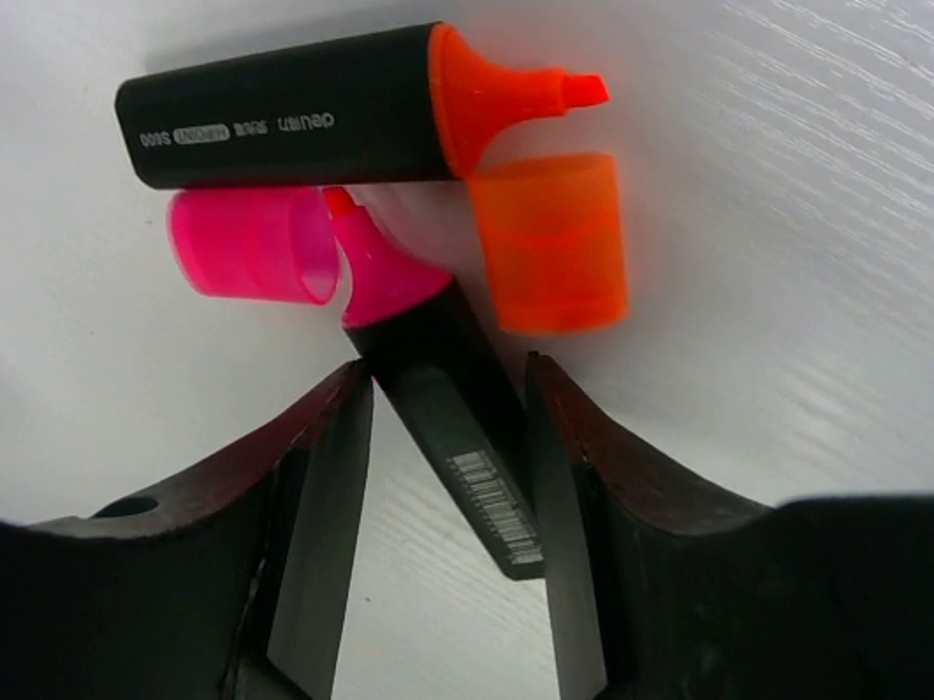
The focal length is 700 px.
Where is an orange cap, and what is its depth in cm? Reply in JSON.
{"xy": [549, 217], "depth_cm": 12.3}
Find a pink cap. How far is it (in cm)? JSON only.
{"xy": [245, 241], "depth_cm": 14.4}
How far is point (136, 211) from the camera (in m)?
0.165
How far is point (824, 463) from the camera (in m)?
0.139
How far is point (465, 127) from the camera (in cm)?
12.0
